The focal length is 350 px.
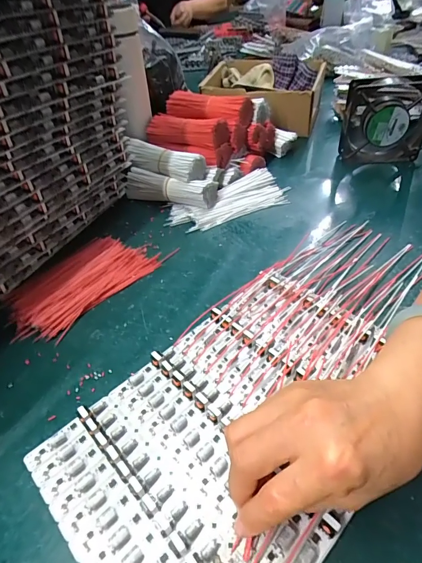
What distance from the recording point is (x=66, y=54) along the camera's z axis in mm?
344

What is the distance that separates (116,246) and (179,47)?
95.4 cm

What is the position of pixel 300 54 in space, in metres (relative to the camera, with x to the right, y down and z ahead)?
(0.239, -0.602, 0.936)

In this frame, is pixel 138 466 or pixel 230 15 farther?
pixel 230 15

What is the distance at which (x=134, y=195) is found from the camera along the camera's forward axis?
21.36 inches

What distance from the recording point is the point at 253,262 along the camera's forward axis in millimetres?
433

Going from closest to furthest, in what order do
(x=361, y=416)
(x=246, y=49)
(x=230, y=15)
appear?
(x=361, y=416), (x=246, y=49), (x=230, y=15)

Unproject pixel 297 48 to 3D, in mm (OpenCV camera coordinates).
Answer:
(235, -635, 960)

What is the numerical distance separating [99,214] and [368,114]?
439mm

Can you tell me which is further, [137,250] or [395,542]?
[137,250]

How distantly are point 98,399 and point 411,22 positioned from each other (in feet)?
6.007

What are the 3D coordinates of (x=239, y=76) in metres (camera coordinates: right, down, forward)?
(0.061, -0.430, 0.739)

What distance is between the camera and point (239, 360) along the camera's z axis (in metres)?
0.323

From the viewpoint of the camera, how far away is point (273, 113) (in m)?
0.637

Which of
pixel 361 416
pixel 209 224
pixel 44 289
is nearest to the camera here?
pixel 361 416

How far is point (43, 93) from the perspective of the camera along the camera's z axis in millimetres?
335

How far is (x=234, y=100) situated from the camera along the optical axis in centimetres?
53.7

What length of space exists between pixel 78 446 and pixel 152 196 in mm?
364

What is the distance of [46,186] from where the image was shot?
39.1 centimetres

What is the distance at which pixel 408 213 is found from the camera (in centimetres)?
48.6

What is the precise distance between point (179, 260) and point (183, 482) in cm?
25.4

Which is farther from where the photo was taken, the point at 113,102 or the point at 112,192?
the point at 112,192

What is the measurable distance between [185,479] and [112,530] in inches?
2.20
